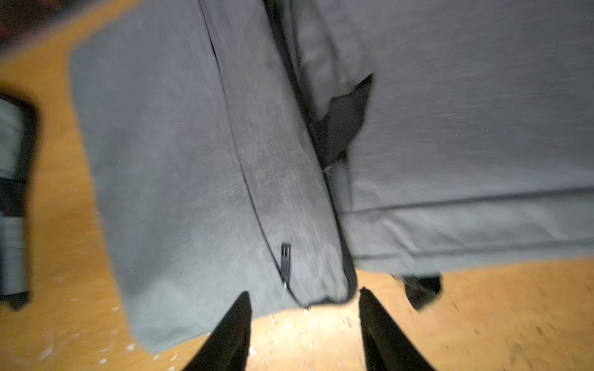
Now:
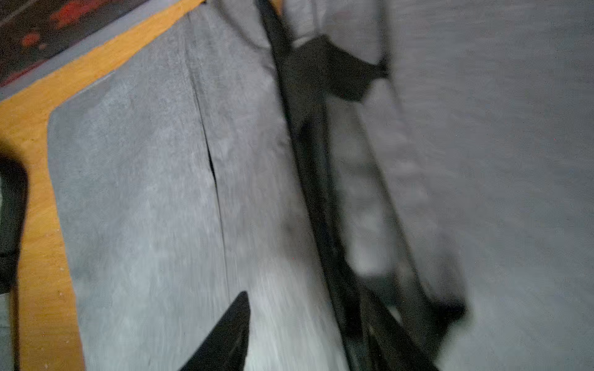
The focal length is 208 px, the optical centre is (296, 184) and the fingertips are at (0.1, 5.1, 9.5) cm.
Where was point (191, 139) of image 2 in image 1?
[197, 38]
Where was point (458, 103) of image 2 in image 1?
out of view
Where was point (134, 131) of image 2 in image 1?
[149, 44]
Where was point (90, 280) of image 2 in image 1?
[111, 167]
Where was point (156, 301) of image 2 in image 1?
[171, 162]
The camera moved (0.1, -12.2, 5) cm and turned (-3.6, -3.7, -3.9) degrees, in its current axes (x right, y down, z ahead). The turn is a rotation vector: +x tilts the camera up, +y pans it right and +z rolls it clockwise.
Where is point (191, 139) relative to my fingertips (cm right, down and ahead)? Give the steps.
Same point in image 1: (197, 38)
Lens distortion: small, but non-square pixels can throw off triangulation
Depth ≈ 15.1 cm
Right of the camera ≈ -7.6 cm
Down from the camera ≈ -3.0 cm
From the fingertips = (right, down, depth) - fingertips = (-7.6, -3.0, 15.1) - (0.1, 5.1, 9.5) = (-7.7, -8.1, 5.6) cm
Between the fingers? no
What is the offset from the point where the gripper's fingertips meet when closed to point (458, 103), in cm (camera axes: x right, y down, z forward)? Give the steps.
Same point in image 1: out of view, so can't triangulate
Depth ≈ 9.6 cm
Right of the camera ≈ 7.5 cm
Down from the camera ≈ -3.5 cm
From the fingertips = (right, down, depth) - fingertips = (7.5, -3.5, 9.6) - (0.1, 5.1, 9.5) = (7.4, -8.6, 0.1) cm
Between the fingers? no
